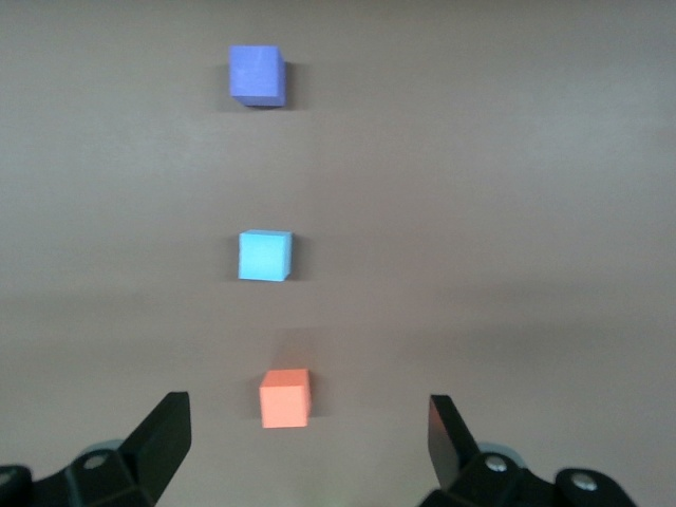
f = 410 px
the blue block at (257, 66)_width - 0.067 meters.
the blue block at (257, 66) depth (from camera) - 0.503 meters.
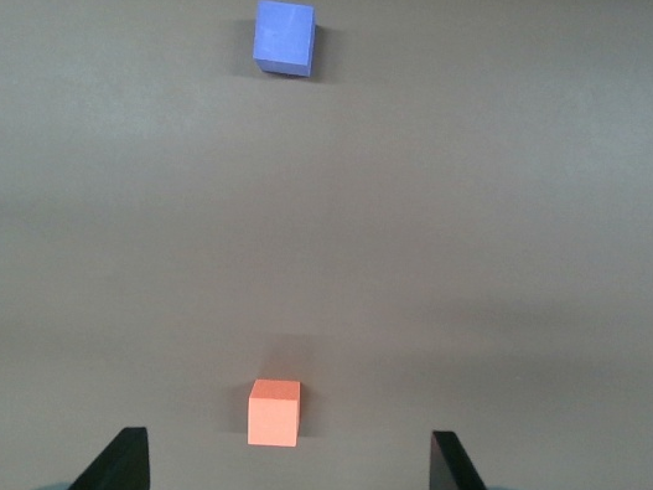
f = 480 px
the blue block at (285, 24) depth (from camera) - 0.505 meters.
